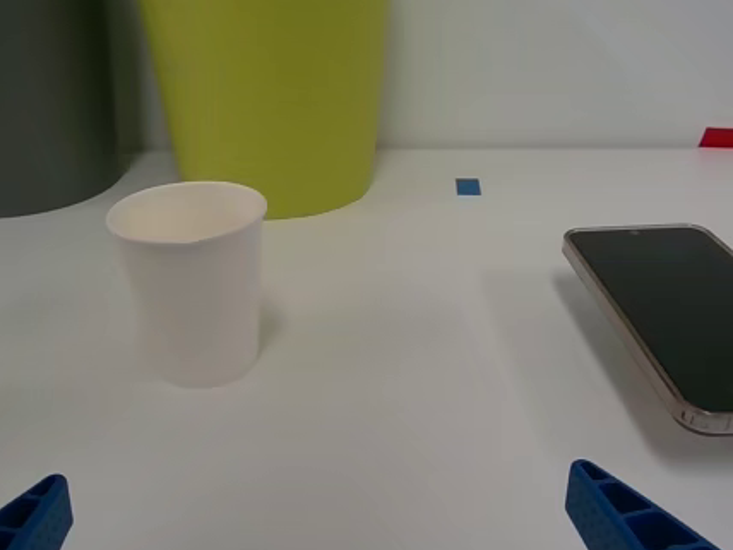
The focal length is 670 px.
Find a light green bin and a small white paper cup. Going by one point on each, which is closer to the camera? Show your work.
Light green bin: at (261, 36), depth ≈ 43.3 cm
Small white paper cup: at (194, 283), depth ≈ 28.8 cm
Depths: 28.8 < 43.3
Closer to the camera: small white paper cup
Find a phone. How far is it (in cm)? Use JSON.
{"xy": [663, 309], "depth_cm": 30.1}
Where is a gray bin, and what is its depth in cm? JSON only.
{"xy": [5, 52], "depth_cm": 46.4}
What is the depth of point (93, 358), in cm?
34.9
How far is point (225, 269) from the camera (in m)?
0.292
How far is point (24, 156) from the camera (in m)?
0.505
